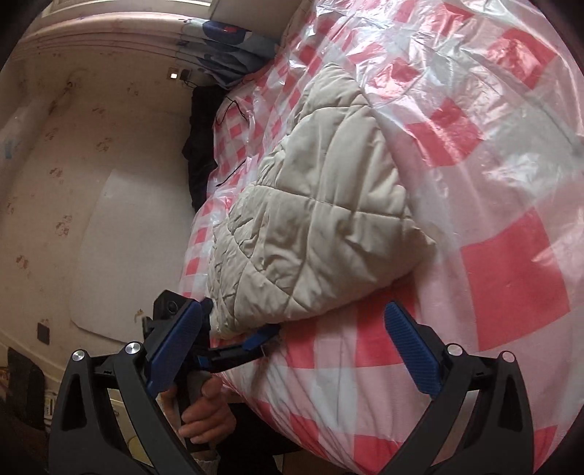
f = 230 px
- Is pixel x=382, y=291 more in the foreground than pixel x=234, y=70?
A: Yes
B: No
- A
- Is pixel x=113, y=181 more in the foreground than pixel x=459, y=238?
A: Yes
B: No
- B
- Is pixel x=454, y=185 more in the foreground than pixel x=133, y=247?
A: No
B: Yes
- B
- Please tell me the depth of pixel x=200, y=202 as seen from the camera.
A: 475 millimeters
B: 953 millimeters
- B
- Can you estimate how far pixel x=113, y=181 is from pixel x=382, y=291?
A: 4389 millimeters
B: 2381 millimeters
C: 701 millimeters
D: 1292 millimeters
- D
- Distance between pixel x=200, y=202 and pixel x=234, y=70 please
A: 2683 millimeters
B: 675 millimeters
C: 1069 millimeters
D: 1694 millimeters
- B
